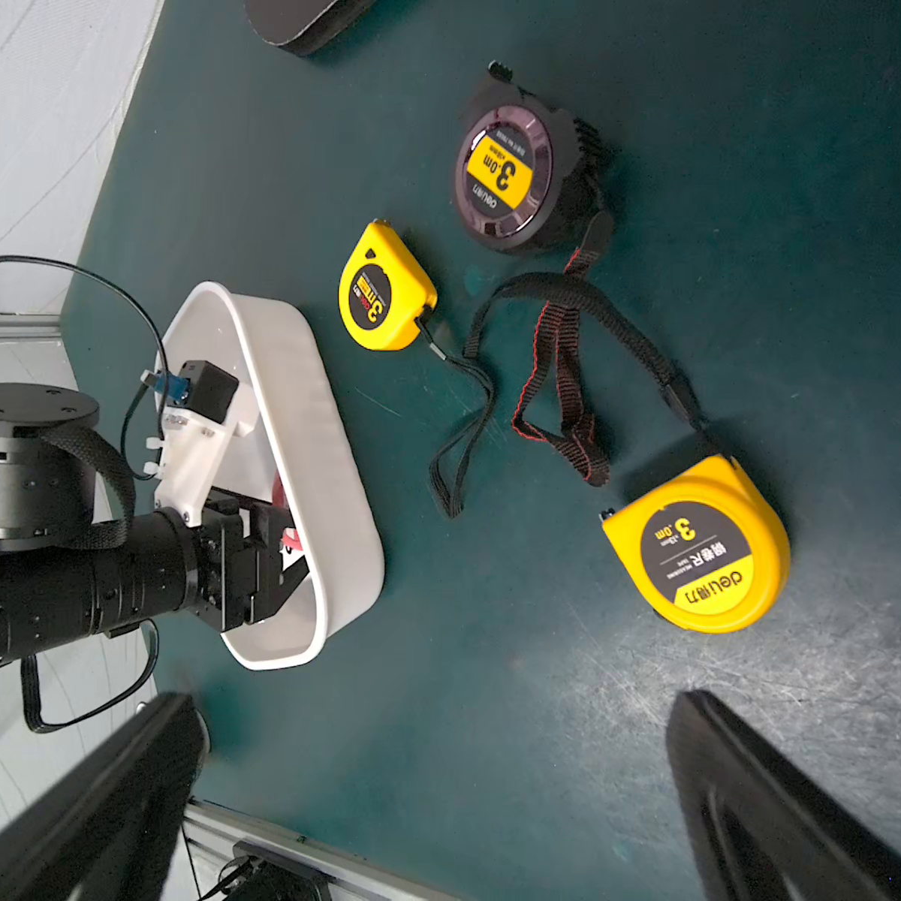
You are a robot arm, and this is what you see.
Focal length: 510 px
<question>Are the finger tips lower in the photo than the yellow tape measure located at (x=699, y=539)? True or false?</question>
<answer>True.</answer>
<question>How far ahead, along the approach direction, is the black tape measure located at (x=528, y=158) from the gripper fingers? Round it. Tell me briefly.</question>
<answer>7 inches along the approach axis.</answer>
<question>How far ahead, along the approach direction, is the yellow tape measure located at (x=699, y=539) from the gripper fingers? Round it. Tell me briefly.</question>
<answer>4 inches along the approach axis.</answer>
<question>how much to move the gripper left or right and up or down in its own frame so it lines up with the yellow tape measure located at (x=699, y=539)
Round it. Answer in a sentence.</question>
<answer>It's 4 inches to the right and 1 inch down in the gripper's frame.</answer>
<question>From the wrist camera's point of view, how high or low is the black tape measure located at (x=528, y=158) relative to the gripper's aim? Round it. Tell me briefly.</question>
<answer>4 inches up.</answer>
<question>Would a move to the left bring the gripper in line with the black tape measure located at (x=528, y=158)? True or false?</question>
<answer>False.</answer>
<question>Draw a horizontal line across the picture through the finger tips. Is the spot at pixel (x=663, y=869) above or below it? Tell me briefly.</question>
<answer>The spot at pixel (x=663, y=869) appears below the finger tips in the picture.</answer>
